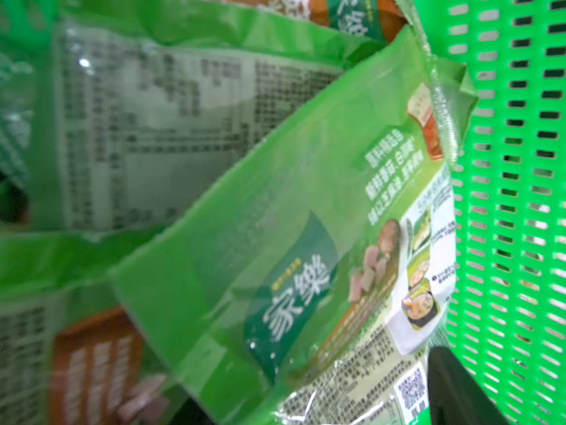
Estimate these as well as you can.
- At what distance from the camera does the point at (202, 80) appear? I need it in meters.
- About 0.078 meters.
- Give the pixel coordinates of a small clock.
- I don't see a small clock.
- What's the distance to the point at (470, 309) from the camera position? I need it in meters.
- Its depth is about 0.165 meters.
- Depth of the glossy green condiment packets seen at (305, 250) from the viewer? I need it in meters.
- Roughly 0.079 meters.
